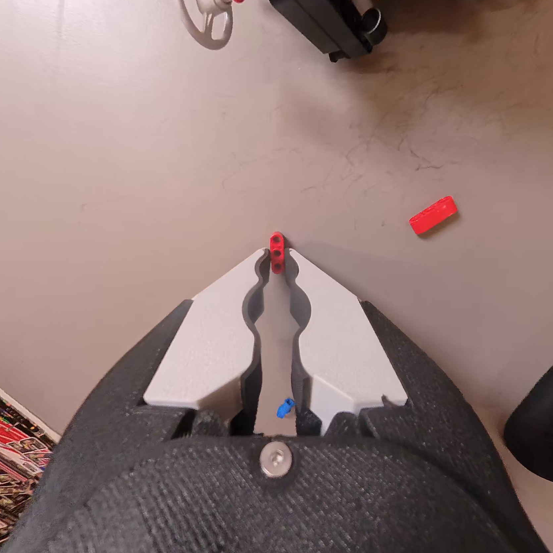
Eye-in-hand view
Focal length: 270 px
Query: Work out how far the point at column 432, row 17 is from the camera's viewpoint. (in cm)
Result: 12 centimeters.
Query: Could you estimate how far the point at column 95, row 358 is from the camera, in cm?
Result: 19 centimeters.
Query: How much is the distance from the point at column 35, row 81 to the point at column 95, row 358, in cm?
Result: 17 centimeters.
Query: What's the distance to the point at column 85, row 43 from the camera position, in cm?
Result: 12 centimeters.
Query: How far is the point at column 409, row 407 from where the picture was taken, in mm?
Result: 63 millimeters.
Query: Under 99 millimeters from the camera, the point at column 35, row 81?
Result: No.
